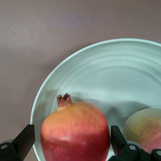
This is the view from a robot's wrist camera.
> If the end effector should aim straight at the ridged plate located at (125, 74), what in-plane move is needed?
right 66mm and up 68mm
> What distance along the pointing axis separates the jaws from the ridged plate located at (125, 74)?
10mm
> Test item: indicate whether the peach located at (155, 130) is located left or right of the gripper.
right
> does the fruit located at (74, 132) fall within 100mm of gripper tips
yes
